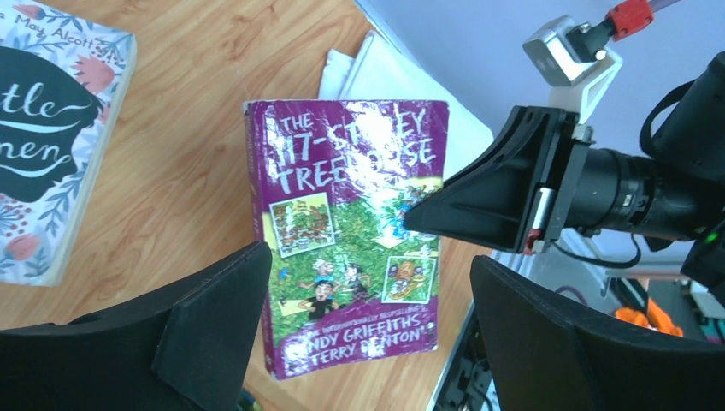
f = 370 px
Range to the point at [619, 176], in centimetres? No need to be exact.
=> about 24 centimetres
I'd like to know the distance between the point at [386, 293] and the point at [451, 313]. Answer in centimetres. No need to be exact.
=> about 24 centimetres
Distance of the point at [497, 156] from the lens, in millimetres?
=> about 252 millimetres
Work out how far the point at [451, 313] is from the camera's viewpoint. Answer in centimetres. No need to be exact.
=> about 49 centimetres
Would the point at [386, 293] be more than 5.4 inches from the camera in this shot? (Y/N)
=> Y
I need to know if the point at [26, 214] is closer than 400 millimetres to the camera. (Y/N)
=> Y
